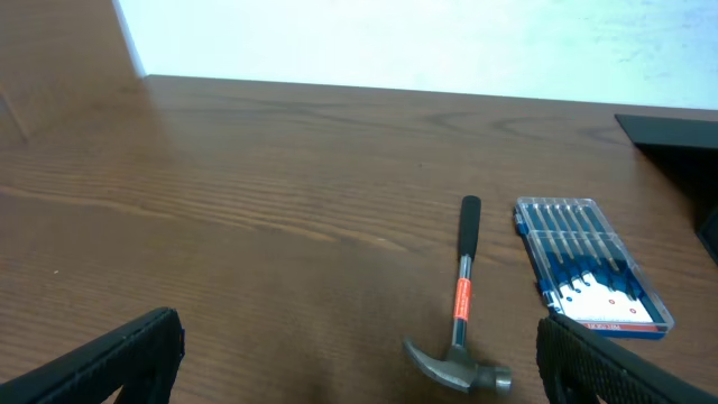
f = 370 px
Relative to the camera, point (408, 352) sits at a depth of 0.228 meters.
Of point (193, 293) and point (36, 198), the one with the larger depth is point (36, 198).
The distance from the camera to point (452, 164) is 0.409 meters.
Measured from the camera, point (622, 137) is 0.445 meters away.
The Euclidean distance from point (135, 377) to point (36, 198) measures 0.424 meters.
